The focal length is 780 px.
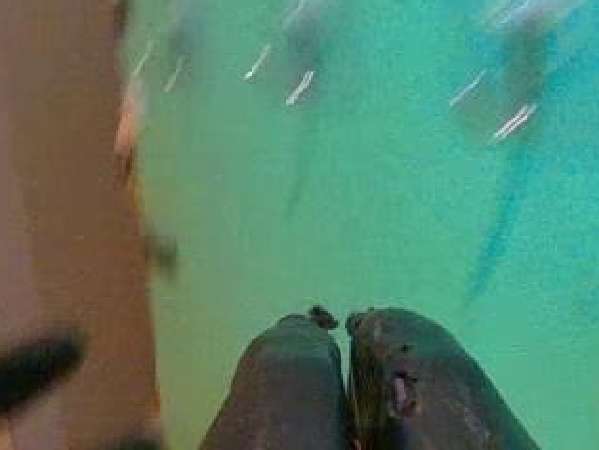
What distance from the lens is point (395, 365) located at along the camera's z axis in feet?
0.246

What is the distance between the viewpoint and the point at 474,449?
0.064 meters

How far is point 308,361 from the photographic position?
0.078 meters

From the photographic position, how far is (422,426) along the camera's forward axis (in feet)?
0.221

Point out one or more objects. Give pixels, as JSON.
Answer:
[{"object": "blurred hooks", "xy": [521, 21]}]

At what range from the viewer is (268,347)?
8.1cm

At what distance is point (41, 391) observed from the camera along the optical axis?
24.8 centimetres

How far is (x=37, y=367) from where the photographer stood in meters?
0.247
